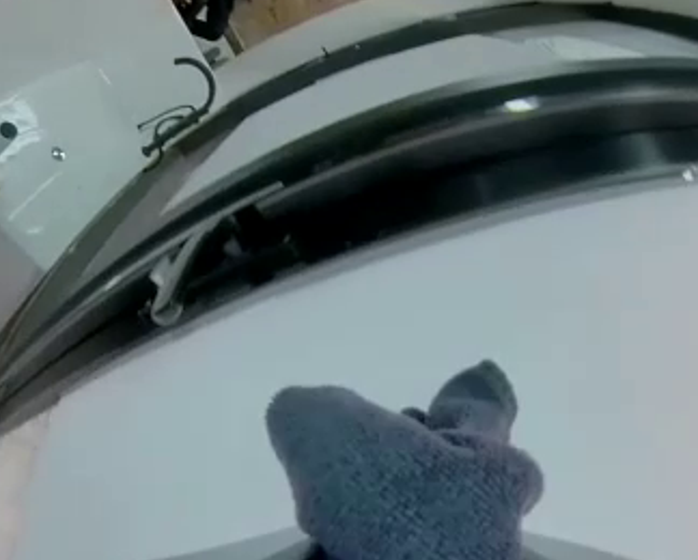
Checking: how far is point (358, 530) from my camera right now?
62 mm

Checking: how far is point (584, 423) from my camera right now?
101 mm

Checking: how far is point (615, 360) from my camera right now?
113 mm

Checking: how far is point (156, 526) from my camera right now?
158 mm

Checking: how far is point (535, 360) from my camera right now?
133 mm

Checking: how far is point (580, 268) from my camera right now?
161 mm

